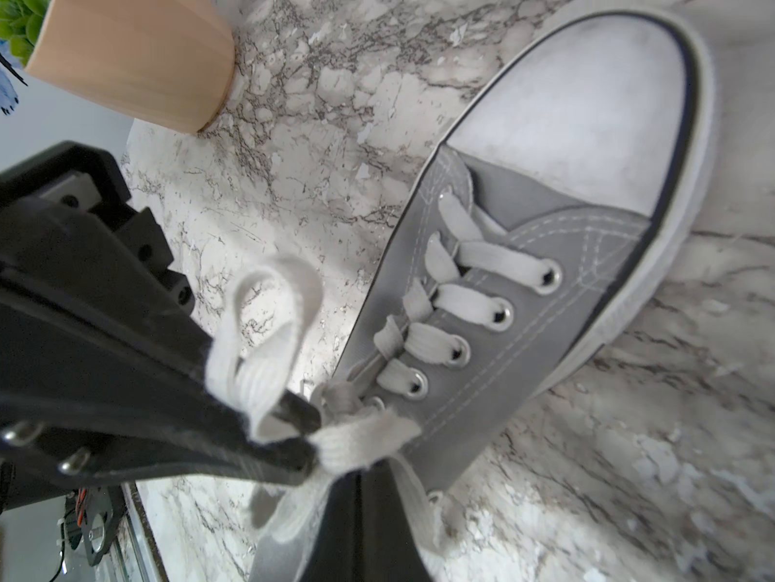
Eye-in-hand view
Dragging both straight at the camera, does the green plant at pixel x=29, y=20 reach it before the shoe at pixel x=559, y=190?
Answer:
no
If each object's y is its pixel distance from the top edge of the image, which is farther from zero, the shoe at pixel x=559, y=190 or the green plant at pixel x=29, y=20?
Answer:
the shoe
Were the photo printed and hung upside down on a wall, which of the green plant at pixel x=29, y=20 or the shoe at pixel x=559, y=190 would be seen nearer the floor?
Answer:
the green plant
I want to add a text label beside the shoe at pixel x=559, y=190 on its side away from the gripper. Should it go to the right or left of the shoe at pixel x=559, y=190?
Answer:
right
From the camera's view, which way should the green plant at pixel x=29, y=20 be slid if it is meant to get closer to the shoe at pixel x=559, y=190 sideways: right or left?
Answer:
right
